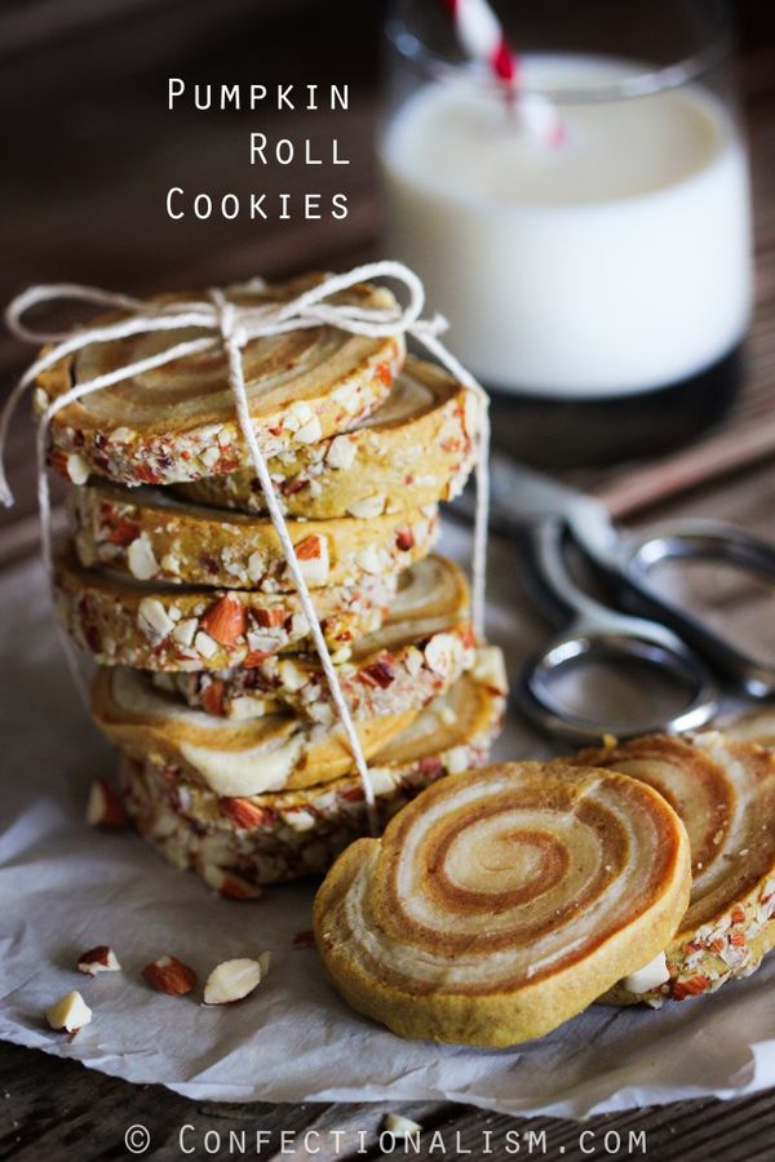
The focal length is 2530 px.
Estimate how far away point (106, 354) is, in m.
0.44
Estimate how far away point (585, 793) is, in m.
0.41
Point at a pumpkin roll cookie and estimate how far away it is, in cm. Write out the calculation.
Pixel: (306, 812)
Opposite edges: (159, 848), (497, 730)
Size in the image = sqrt((497 - 159)^2 + (848 - 730)^2) = 358 px
Actual size: about 6.2 cm
Depth = focal length * actual size / size in the image = 2530 * 6.2 / 358 = 43.8 cm
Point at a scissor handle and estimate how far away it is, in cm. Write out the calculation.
Pixel: (602, 646)
Opposite edges: (530, 563), (695, 728)
Size in the image = sqrt((695 - 530)^2 + (728 - 563)^2) = 233 px
Actual size: about 4.4 cm
Depth = focal length * actual size / size in the image = 2530 * 4.4 / 233 = 47.8 cm
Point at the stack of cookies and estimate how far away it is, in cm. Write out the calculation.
Pixel: (238, 594)
Opposite edges: (243, 289), (295, 873)
Size in the image = sqrt((295 - 243)^2 + (873 - 289)^2) = 586 px
Actual size: about 9.9 cm
Depth = focal length * actual size / size in the image = 2530 * 9.9 / 586 = 42.7 cm
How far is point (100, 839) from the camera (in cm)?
45.3
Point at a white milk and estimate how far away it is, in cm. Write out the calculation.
Pixel: (575, 233)
Opposite edges: (384, 171), (748, 289)
Size in the image = sqrt((748 - 384)^2 + (289 - 171)^2) = 383 px
Actual size: about 8.2 cm
Depth = focal length * actual size / size in the image = 2530 * 8.2 / 383 = 54.2 cm
